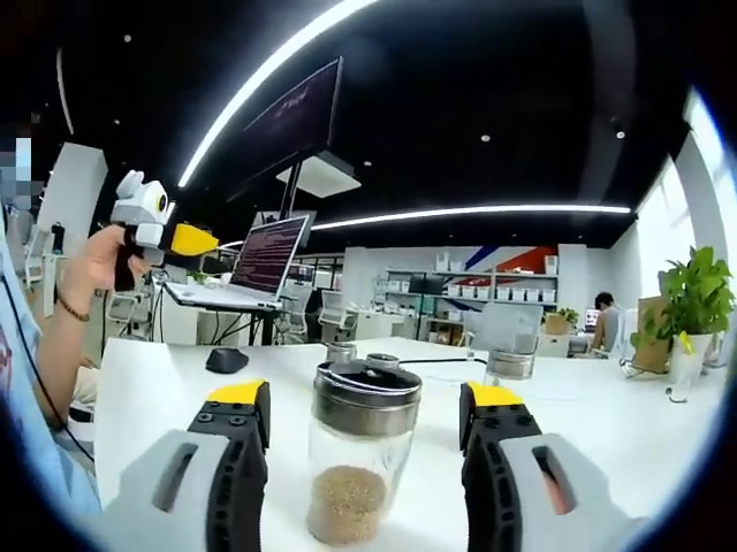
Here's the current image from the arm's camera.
The range from the camera to the spot at pixel (450, 278) is 5.23 m.
In camera coordinates, the spot at pixel (374, 252) has a depth of 6.22 m.
From the camera's viewpoint, the farther of the spot at pixel (228, 131) and the spot at pixel (440, 211) is the spot at pixel (440, 211).
Seen from the camera, the spot at pixel (302, 353) lies at a depth of 0.59 m.
From the viewpoint of this photo, the spot at pixel (350, 359) is 0.34 m away.
Seen from the camera, the spot at pixel (405, 345) lies at a depth of 0.97 m.
The distance separating the spot at pixel (405, 345) and the spot at pixel (302, 353) is roughly 0.51 m.
